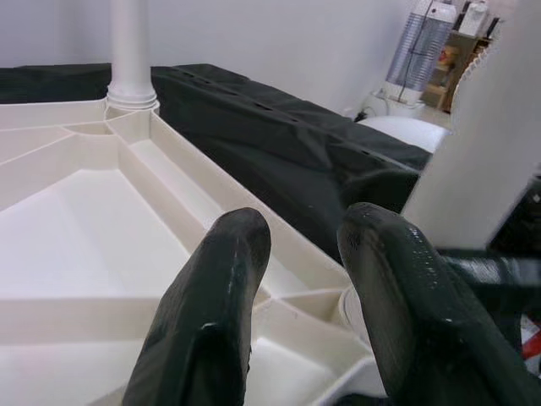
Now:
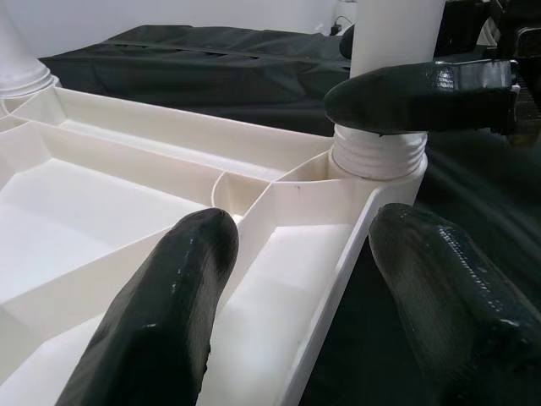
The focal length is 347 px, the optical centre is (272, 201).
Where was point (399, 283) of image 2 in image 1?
on the gripper
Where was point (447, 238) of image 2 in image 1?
on the gripper
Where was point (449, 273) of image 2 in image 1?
on the gripper
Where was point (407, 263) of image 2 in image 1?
on the gripper
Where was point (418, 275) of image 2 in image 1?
on the gripper
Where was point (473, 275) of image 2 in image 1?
on the gripper
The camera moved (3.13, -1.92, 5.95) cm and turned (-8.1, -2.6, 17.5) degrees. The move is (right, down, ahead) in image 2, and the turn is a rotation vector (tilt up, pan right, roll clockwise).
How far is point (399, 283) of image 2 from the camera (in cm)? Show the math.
Match in image 1: it moves with the camera, so can't triangulate
Depth by eye ≈ 8.3 cm
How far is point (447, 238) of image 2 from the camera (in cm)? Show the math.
Match in image 1: it moves with the camera, so can't triangulate
Depth by eye ≈ 7.1 cm
